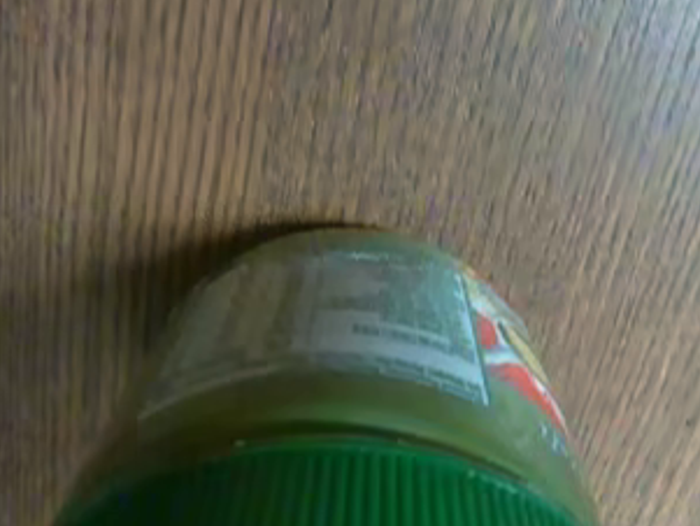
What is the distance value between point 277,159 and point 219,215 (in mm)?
13

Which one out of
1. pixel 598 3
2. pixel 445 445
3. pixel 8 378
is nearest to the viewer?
pixel 445 445

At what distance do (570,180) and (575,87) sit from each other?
15mm

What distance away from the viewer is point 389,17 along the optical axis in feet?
0.368

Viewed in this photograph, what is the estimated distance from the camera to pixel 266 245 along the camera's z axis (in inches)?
4.63

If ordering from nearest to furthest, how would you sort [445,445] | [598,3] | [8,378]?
[445,445] → [598,3] → [8,378]

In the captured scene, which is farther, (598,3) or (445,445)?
(598,3)

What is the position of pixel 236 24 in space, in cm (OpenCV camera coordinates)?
(-1.6, -3.4, 11.4)

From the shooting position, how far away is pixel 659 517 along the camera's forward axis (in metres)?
0.144

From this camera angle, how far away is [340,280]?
3.85 inches

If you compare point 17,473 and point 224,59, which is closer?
point 224,59

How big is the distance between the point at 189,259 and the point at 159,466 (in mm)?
65

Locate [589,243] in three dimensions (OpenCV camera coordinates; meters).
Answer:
(0.040, -0.003, 0.124)

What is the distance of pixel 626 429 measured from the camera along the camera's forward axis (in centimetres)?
13.7

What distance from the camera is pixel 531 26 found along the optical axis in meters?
0.112

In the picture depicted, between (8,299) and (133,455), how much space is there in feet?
0.236

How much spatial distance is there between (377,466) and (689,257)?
83mm

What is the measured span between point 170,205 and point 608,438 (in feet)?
0.292

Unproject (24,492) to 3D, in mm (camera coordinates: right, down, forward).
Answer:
(-62, 44, 147)

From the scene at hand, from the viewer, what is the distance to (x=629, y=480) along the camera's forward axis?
14.1cm

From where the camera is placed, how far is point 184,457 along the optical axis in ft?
0.218

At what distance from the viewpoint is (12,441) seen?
14.3 cm

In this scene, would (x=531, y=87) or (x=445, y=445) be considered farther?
(x=531, y=87)
